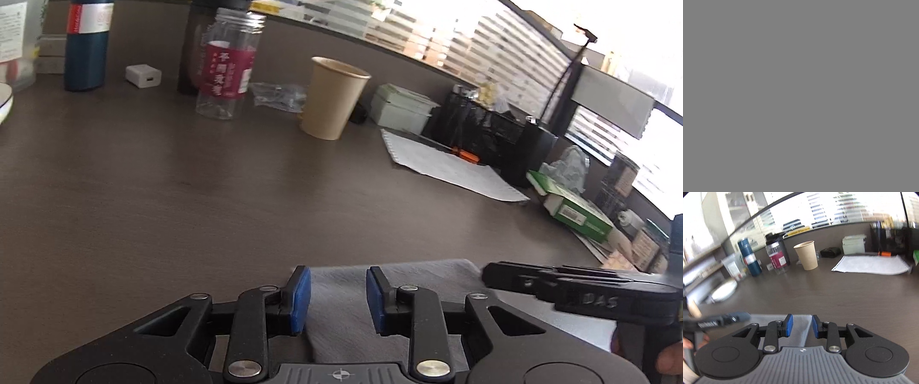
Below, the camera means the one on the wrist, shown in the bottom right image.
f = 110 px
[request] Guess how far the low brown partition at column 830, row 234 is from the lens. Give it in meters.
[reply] 0.448 meters
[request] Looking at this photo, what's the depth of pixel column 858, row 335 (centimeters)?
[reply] 7.4 centimeters
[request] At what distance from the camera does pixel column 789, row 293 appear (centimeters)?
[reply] 30.2 centimeters
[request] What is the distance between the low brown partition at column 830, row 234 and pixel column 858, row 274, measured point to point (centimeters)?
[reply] 28.0 centimeters
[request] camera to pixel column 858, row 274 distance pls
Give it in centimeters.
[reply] 26.6 centimeters
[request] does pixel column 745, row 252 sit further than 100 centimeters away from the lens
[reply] nope
